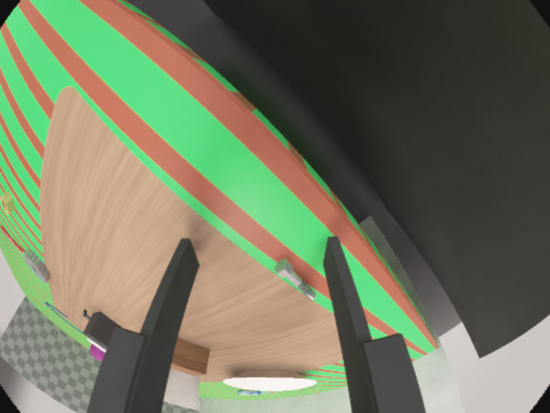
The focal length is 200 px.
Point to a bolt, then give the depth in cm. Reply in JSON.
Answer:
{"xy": [287, 271], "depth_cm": 11.4}

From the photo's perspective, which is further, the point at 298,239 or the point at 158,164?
the point at 298,239

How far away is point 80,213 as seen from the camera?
10.4cm

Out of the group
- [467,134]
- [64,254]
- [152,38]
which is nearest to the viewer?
[152,38]

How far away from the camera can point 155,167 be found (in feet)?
0.29

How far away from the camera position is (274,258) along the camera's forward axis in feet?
0.40

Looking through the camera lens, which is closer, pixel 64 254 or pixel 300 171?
pixel 300 171

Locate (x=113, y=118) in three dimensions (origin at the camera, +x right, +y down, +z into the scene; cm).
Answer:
(-8.3, -4.5, 7.5)

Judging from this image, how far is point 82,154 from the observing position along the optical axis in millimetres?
82

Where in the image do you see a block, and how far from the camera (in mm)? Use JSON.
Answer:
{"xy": [190, 358], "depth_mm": 186}

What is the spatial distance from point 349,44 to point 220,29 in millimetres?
686

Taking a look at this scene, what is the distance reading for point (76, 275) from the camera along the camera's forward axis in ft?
0.49

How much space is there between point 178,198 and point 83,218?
0.320 feet

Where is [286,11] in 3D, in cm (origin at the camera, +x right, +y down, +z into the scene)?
(1.3, -21.8, 15.3)

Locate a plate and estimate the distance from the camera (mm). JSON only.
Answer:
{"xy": [270, 384], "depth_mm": 311}

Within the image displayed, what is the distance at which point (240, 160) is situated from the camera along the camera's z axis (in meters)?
0.09

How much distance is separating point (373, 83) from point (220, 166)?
16.7cm

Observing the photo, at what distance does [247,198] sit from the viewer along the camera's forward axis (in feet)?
0.33

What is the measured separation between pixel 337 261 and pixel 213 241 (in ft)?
0.23

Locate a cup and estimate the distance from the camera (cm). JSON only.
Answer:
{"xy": [183, 389], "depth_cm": 24.1}

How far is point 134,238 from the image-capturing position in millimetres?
114
